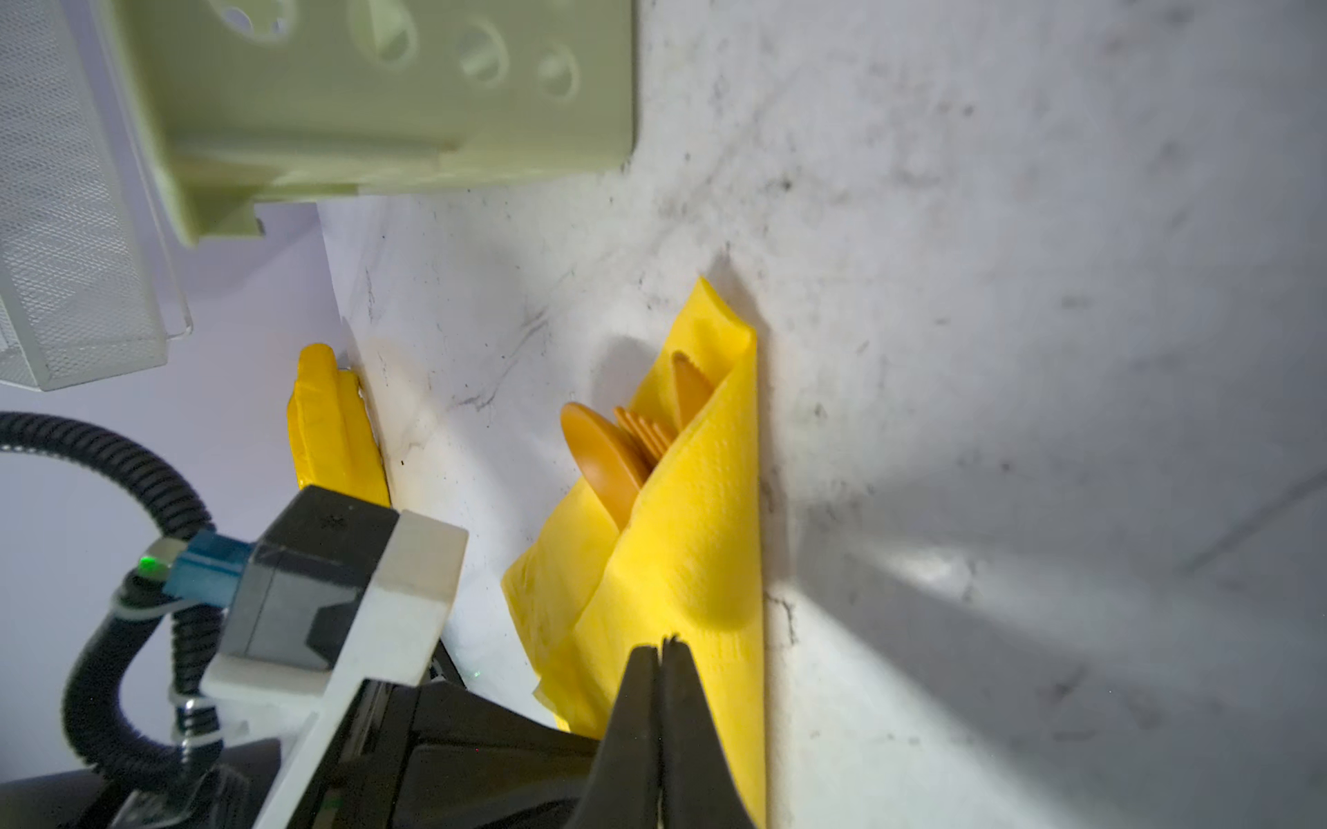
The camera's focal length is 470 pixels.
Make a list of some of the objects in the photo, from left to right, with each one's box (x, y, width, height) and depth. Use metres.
1. light green plastic basket: [98, 0, 536, 245]; 0.059 m
2. folded yellow cloth: [287, 344, 103, 162]; 0.429 m
3. folded yellow cloth: [502, 279, 264, 547]; 0.104 m
4. orange spoon: [561, 403, 88, 126]; 0.120 m
5. orange spoon: [672, 351, 41, 79]; 0.103 m

